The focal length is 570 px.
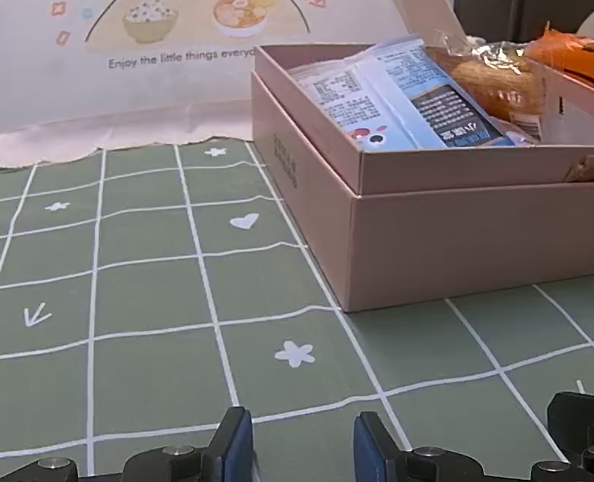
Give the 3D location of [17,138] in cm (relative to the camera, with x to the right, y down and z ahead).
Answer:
(-20.2, -7.8, 37.4)

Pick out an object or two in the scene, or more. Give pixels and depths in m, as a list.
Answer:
- pink box [488, 217]: 0.218 m

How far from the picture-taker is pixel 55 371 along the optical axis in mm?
189

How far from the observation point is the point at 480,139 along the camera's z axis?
24.1 cm

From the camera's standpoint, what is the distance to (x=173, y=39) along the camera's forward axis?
399 millimetres

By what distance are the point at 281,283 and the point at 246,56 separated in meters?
0.232

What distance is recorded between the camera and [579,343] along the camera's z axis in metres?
0.209

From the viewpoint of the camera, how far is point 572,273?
24.9 cm

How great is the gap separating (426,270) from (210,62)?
0.257 m

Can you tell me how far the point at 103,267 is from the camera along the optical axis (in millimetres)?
248

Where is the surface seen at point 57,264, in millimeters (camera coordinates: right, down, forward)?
(-112, 10, 249)

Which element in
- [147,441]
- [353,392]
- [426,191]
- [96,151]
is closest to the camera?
[147,441]

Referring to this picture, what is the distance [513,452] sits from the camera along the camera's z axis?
16.2 cm

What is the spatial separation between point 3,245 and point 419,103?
0.220 metres

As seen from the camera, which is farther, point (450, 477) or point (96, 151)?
point (96, 151)

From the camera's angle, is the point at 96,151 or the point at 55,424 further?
the point at 96,151

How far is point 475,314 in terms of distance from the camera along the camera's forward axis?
0.734 feet

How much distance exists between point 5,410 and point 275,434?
94mm
